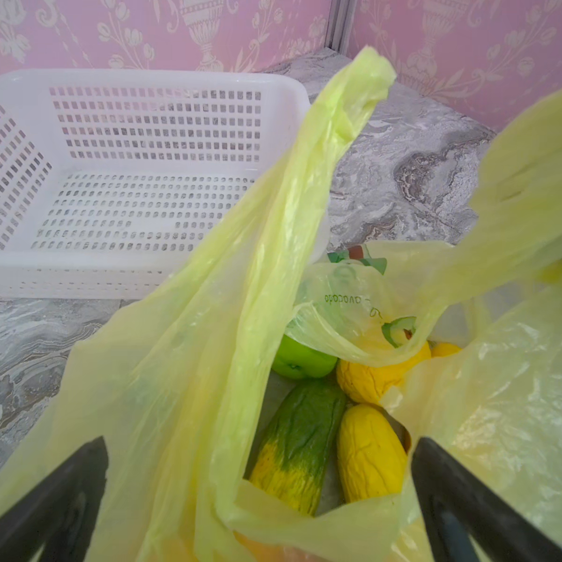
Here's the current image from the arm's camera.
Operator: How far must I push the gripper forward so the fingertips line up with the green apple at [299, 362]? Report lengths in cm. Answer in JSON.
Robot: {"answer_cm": 11.8}
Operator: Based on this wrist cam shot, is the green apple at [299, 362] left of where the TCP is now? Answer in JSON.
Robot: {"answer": false}
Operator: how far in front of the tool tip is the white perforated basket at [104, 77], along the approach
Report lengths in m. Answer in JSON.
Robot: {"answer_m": 0.358}
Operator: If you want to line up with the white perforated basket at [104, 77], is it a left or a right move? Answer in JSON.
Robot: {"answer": "left"}
